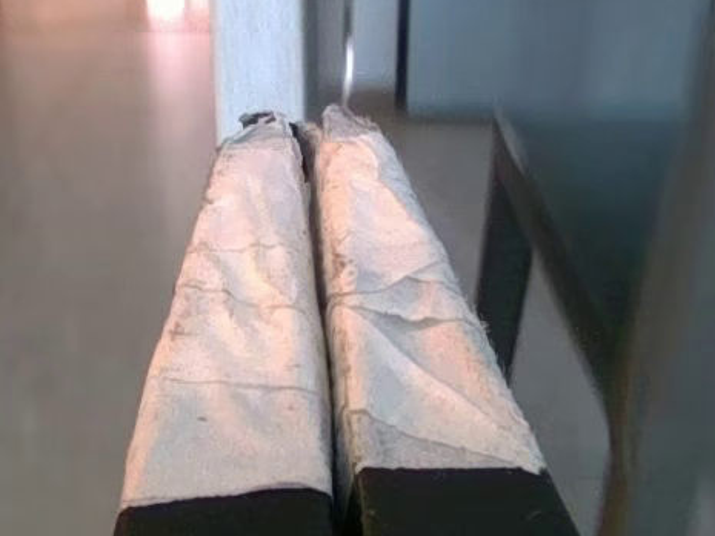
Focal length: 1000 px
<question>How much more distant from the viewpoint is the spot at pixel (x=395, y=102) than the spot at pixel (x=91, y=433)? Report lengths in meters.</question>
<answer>Close to 1.03 m.</answer>
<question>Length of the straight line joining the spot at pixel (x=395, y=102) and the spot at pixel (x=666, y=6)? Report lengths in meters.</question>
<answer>About 0.62 m, straight-line.</answer>
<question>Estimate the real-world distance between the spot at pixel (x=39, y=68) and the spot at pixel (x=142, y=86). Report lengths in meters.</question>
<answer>They're about 0.34 m apart.</answer>
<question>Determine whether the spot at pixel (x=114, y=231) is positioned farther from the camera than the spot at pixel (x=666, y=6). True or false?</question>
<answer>false</answer>
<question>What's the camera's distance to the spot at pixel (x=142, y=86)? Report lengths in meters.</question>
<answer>Depth: 2.50 m.</answer>
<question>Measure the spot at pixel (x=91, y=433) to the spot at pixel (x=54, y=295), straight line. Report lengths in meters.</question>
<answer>I'd say 0.38 m.</answer>
